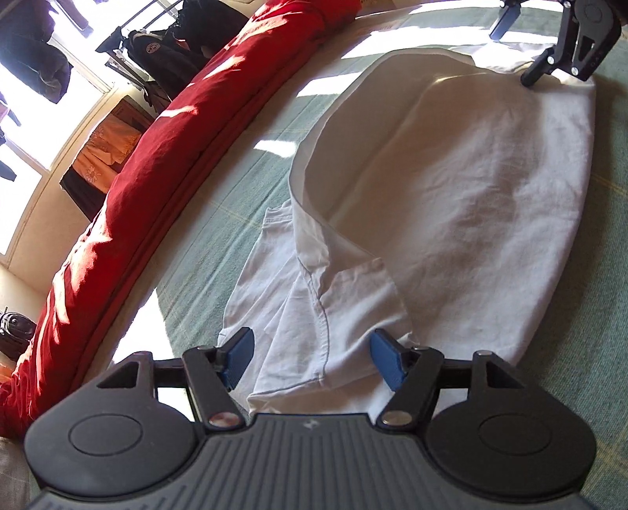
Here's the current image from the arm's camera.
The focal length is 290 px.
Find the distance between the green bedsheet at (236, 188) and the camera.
43.1 centimeters
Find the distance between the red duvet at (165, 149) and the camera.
51.7 centimeters
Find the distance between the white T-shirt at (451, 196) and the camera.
19.0 centimeters
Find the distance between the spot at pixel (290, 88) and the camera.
54.9 centimeters
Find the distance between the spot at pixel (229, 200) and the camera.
42.6 centimeters
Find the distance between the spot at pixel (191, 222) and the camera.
48.0 centimeters
